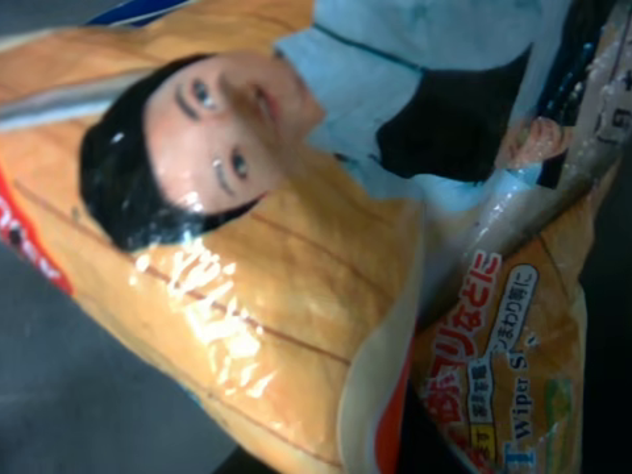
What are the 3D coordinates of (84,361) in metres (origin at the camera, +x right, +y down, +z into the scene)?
(-0.055, 0.030, 0.104)

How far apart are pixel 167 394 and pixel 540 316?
3.43 inches

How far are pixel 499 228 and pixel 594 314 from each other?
0.044 metres

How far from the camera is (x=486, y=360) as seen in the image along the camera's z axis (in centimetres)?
8.0

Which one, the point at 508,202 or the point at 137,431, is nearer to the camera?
the point at 508,202

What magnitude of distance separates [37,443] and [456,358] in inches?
4.03

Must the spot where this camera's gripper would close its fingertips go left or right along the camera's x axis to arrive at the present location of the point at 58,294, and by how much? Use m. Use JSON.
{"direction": "left", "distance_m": 0.064}

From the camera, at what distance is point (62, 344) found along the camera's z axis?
0.340ft

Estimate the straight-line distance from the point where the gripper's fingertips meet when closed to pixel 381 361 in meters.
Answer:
0.037

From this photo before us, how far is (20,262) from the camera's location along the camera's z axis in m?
0.102

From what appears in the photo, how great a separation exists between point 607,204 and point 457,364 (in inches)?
2.25

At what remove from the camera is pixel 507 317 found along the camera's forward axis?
0.080 metres

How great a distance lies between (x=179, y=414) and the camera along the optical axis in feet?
0.351

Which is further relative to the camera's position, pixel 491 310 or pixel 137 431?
pixel 137 431

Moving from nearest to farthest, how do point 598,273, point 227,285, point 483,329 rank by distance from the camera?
point 227,285, point 483,329, point 598,273

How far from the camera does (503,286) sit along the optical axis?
0.081 m

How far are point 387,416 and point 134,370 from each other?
0.228ft

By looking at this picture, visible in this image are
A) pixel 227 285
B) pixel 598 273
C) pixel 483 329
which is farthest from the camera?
pixel 598 273

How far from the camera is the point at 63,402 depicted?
0.106 meters

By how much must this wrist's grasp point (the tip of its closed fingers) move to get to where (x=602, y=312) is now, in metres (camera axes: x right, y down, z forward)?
(0.067, -0.015, 0.006)

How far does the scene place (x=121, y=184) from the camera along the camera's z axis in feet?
0.201

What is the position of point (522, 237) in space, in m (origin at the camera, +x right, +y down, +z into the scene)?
(0.040, 0.000, 0.081)

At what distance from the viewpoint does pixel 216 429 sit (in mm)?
107

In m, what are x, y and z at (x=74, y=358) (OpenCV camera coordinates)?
(-0.058, 0.029, 0.104)
